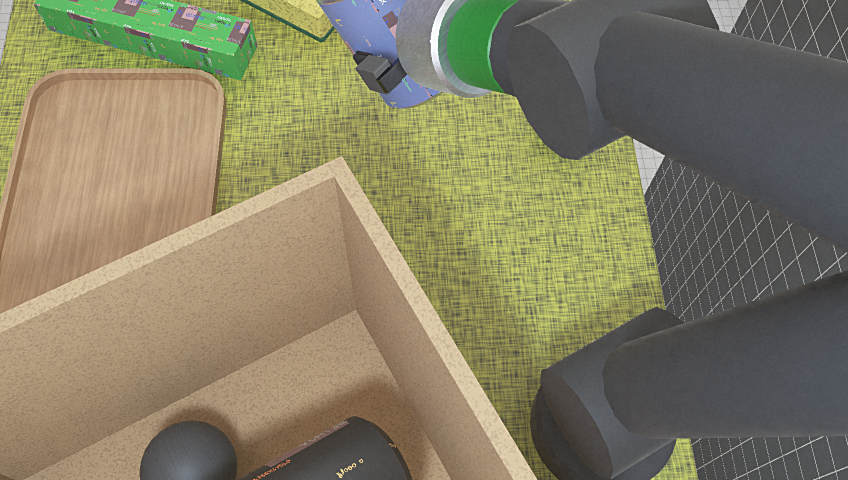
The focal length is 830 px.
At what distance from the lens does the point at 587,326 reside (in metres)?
0.676

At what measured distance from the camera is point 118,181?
0.724 m

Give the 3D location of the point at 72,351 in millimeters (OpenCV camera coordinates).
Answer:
(-209, 66, 492)

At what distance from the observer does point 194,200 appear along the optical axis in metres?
0.717

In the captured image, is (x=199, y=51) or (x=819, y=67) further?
(x=199, y=51)

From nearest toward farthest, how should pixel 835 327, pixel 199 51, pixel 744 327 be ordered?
pixel 835 327
pixel 744 327
pixel 199 51

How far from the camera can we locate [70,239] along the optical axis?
27.52 inches

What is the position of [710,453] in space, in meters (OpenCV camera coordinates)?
(0.459, 0.342, 1.329)

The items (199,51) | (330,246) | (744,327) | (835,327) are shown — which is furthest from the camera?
(199,51)

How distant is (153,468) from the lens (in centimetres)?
55.9

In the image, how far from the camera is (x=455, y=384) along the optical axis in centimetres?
43.2

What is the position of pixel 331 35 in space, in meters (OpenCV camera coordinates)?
(-0.089, -0.198, 0.801)

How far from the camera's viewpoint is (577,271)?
0.697 meters

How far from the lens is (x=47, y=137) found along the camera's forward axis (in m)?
0.742

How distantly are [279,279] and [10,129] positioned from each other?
360 millimetres

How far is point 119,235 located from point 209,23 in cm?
21.1

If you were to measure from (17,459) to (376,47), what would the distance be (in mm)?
388

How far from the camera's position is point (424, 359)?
484 millimetres

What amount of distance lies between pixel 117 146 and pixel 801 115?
609mm

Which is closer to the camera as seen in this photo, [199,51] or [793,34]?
[199,51]

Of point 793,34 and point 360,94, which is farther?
point 793,34

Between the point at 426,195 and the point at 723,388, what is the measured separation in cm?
39.8

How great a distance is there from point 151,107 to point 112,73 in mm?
49
